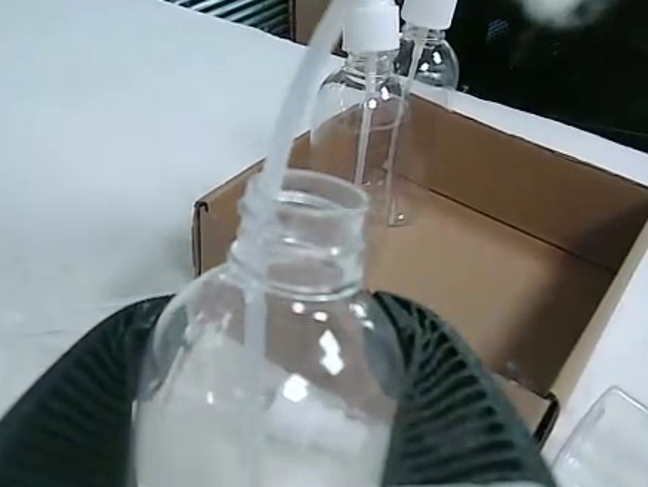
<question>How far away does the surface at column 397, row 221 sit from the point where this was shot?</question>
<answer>369 millimeters</answer>
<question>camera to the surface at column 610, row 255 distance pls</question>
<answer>358 millimeters</answer>
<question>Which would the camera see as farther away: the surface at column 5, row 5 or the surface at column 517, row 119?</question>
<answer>the surface at column 5, row 5</answer>
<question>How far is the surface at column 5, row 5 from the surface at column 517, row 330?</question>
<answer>504 millimeters</answer>
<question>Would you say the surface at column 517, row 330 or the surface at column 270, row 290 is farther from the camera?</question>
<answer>the surface at column 517, row 330</answer>
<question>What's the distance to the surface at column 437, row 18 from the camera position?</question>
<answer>306 millimeters</answer>
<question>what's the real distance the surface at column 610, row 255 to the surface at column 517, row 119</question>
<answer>156 millimeters</answer>
